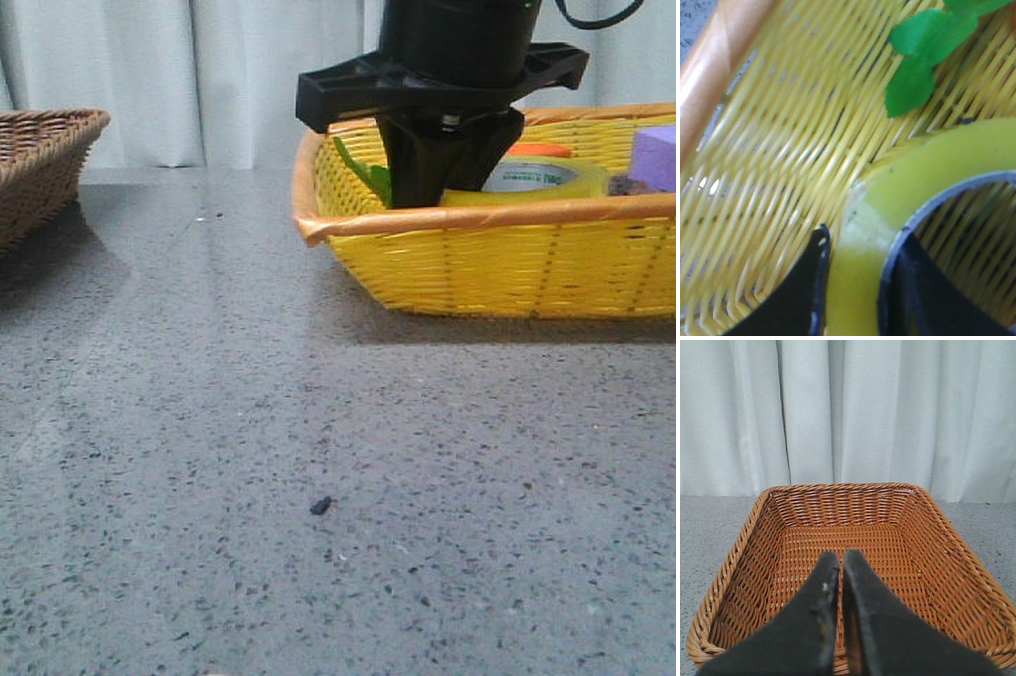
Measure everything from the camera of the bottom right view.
Give me the range from the camera to the brown wicker basket @ (826, 512). Measure in mm. Roughly is fine.
Answer:
522 mm from the camera.
Tell me how far into the scene pixel (934, 436) sits, measured from the camera. Measure in mm. Roughly is fine.
Answer:
Approximately 615 mm.
Say which is nearer to the lens: pixel (688, 435) or pixel (898, 618).
Answer:
It looks like pixel (898, 618) is nearer.
Estimate the distance that separates pixel (1003, 534) and the brown wicker basket @ (826, 512). Measure in mm. Roughly is fine.
Answer:
Roughly 271 mm.
